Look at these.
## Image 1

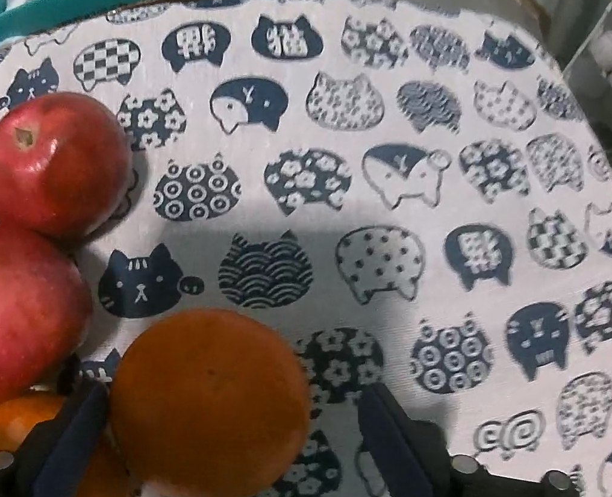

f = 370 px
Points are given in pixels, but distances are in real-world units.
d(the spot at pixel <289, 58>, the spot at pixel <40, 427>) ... 20 cm
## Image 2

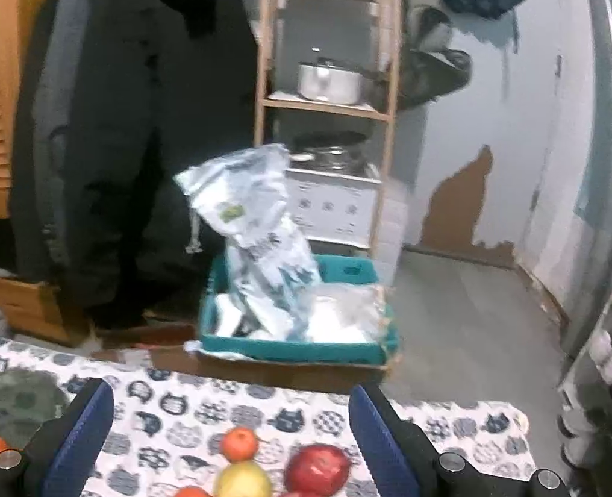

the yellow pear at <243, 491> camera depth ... 31 cm
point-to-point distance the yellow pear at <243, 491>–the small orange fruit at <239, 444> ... 7 cm
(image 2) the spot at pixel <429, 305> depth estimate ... 142 cm
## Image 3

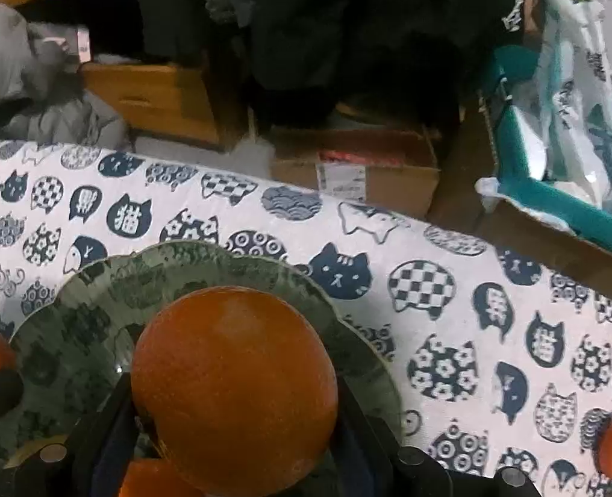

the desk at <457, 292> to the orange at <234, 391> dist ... 17 cm
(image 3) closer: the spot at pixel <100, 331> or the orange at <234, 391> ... The orange at <234, 391>
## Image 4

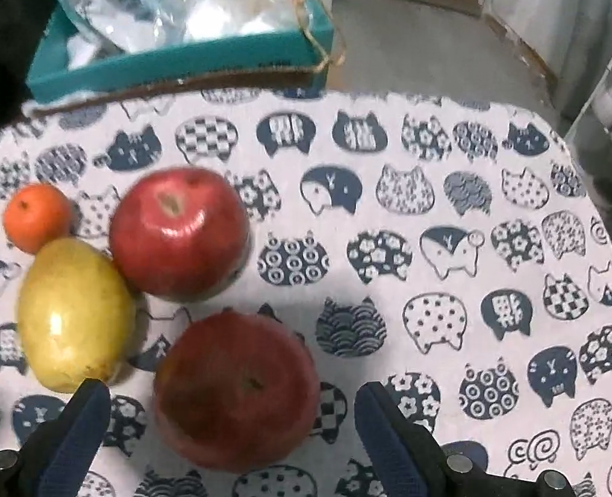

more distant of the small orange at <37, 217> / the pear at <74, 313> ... The small orange
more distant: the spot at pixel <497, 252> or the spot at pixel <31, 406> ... The spot at pixel <497, 252>
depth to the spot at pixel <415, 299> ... 21 cm
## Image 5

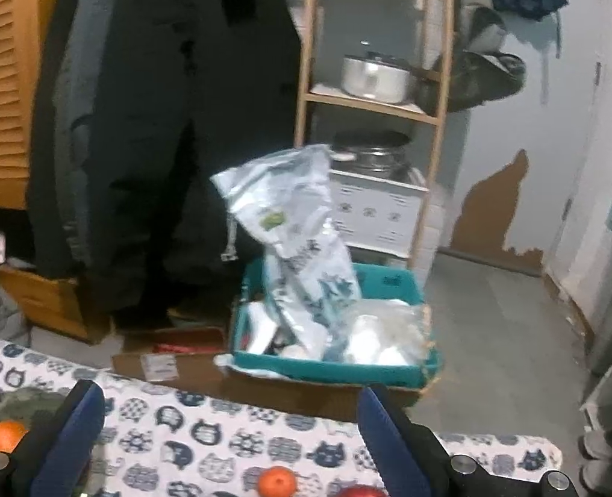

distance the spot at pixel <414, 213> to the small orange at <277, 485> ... 60 cm
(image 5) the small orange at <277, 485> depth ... 33 cm
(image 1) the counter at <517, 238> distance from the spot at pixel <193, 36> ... 20 cm
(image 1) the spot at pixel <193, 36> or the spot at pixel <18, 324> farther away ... The spot at pixel <193, 36>
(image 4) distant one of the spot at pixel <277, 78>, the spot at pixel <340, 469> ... The spot at pixel <277, 78>
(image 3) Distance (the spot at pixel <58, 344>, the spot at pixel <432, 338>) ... 25 cm
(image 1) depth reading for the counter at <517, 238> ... 17 cm
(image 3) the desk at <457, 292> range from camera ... 21 cm
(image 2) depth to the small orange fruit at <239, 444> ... 37 cm
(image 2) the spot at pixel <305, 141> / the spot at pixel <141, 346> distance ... 69 cm
